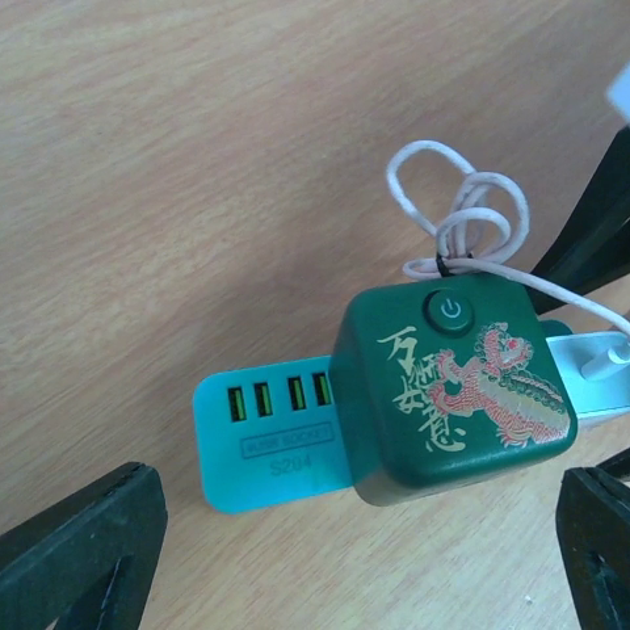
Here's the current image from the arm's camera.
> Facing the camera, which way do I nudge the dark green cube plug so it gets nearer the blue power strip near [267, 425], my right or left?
right
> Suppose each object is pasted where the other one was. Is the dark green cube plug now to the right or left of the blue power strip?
left
